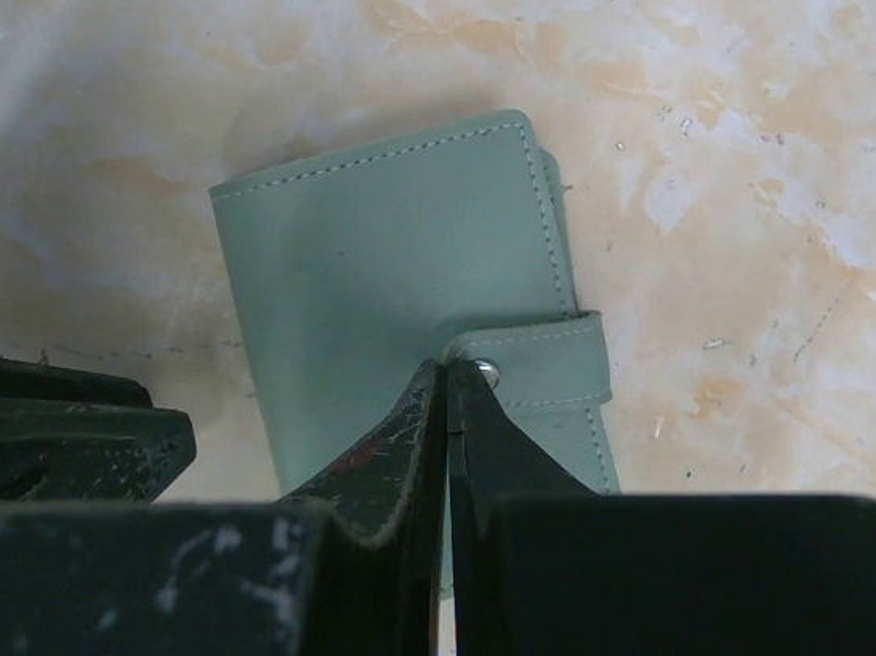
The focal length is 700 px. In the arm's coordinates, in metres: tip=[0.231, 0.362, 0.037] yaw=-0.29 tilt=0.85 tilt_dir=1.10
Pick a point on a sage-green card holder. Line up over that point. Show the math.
Sage-green card holder: pixel (396, 239)
Where the gripper would land: (433, 356)
Error right in the picture ≈ -0.011 m
Error up in the picture ≈ 0.028 m
Picture right, in the arm's axes = (cos(yaw), sin(yaw)) = (cos(-0.29), sin(-0.29)) = (0.958, -0.286)
Picture up, in the arm's axes = (-sin(yaw), cos(yaw)) = (0.286, 0.958)
Move = error right × picture right + error up × picture up = -0.011 × (0.958, -0.286) + 0.028 × (0.286, 0.958) = (-0.003, 0.030) m
Target = tip + move = (0.231, 0.362) + (-0.003, 0.030) = (0.228, 0.392) m
Distance to move = √((-0.003)² + 0.030²) = 0.030 m
Lined up already (within 0.02 m)? 0.030 ≥ 0.02, so no
